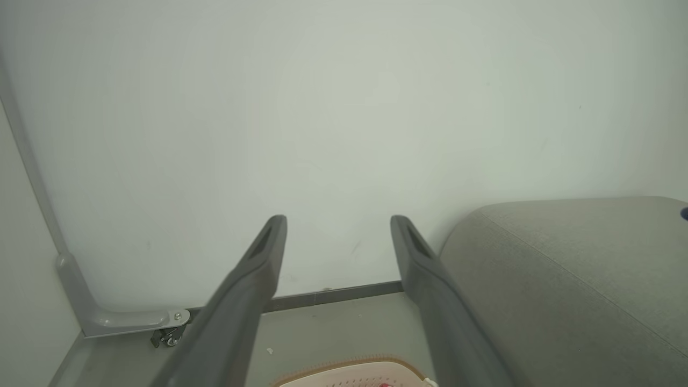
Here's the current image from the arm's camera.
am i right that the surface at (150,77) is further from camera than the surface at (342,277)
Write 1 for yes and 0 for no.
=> 0
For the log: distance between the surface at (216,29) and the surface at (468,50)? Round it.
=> distance from the surface at (216,29) to the surface at (468,50) is roughly 49 cm
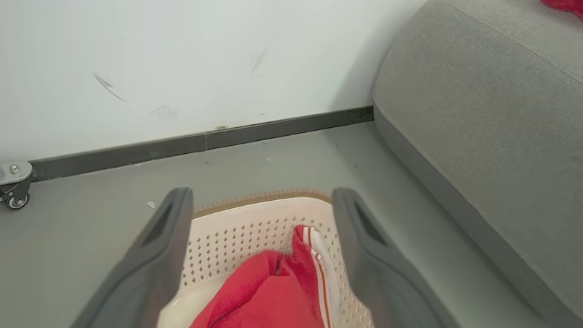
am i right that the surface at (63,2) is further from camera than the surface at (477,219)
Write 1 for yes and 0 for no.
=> 0
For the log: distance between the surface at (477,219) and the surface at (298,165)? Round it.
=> distance from the surface at (477,219) to the surface at (298,165) is roughly 34 cm
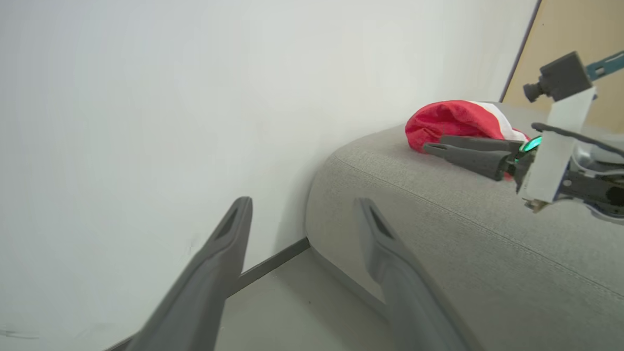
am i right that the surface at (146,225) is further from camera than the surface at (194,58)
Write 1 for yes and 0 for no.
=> 1
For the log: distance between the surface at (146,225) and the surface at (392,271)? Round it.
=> distance from the surface at (146,225) to the surface at (392,271) is roughly 43 cm
